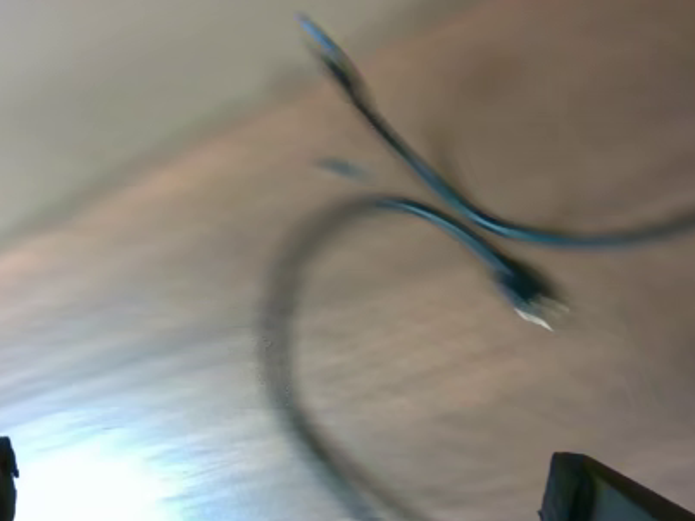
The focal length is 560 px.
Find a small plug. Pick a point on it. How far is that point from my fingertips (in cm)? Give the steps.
Where the fingertips would meet: at (286, 480), depth ≈ 9.5 cm
Small plug: at (525, 285), depth ≈ 23.0 cm
Forward = object depth − fingertip depth = 23.0 − 9.5 = 13.5 cm
Right of the fingertips ≈ 9.8 cm
Down from the fingertips ≈ -3.0 cm
Straight-line distance = √(forward² + right² + down²) = √(13.5² + 9.8² + (-3.0)²) = 16.9 cm
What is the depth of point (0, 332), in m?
0.324
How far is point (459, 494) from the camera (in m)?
0.218
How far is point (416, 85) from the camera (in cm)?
27.1
